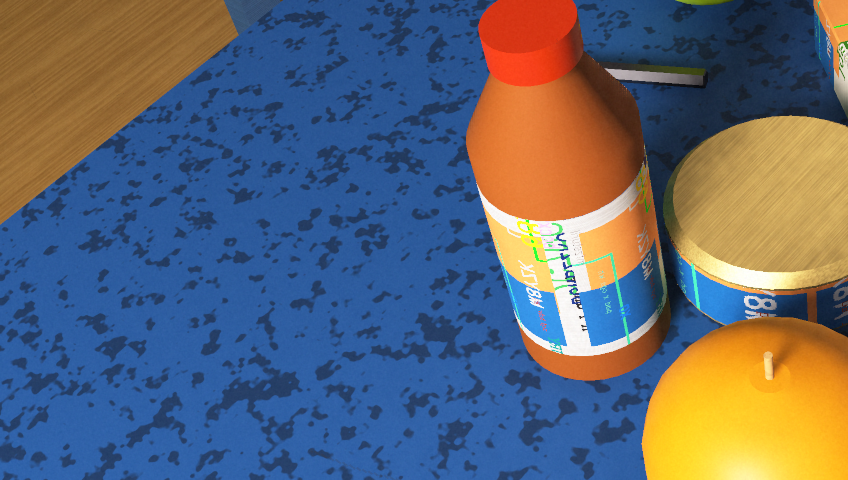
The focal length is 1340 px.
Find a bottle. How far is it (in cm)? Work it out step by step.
Position in the image: (567, 195)
Endpoints: (482, 201), (648, 173)
Span in the image = √((648 − 482)² + (201 − 173)²) = 168 px
Real span ≈ 5.5 cm
Depth = focal length × real span / span in the image = 1340 × 5.5 / 168 = 43.9 cm
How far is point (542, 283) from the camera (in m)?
0.45
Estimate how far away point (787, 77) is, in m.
0.56
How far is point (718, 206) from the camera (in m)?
0.48
